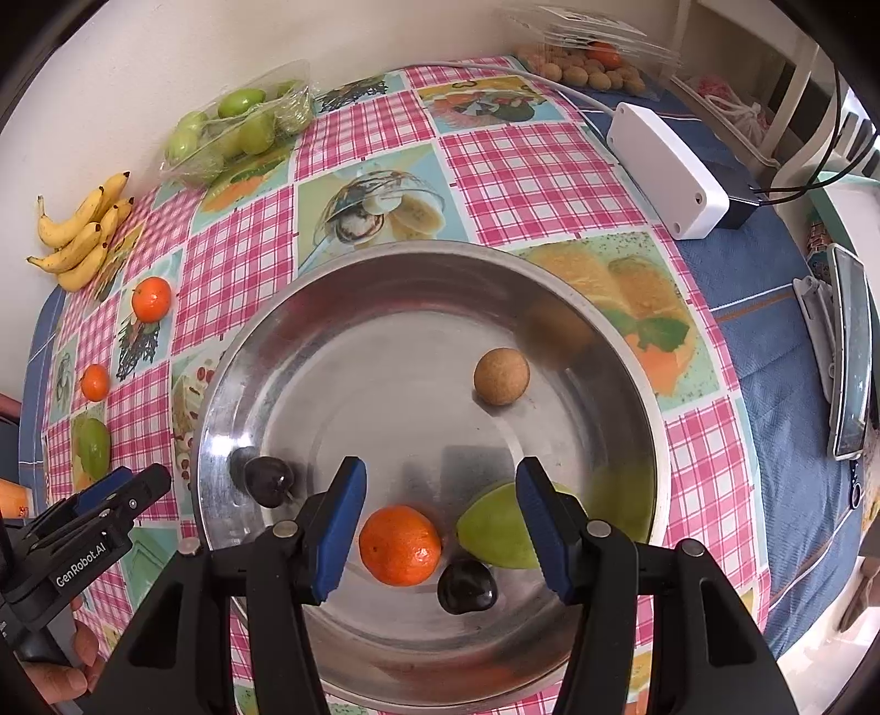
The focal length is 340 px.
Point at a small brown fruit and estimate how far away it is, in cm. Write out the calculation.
Location: (501, 375)
Endpoints: (501, 347), (501, 408)
Size in pixels = 408 - 347 = 61 px
Real size ≈ 2.8 cm
Depth = focal length × real size / size in pixels = 340 × 2.8 / 61 = 15.6 cm
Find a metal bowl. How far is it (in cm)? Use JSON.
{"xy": [385, 264], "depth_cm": 16.4}
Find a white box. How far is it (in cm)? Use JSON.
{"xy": [669, 171], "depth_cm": 15.6}
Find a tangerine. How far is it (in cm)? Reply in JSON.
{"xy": [400, 545], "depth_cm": 12.6}
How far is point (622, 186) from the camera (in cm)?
19.5
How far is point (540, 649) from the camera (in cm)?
11.5
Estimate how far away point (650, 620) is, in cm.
12.1
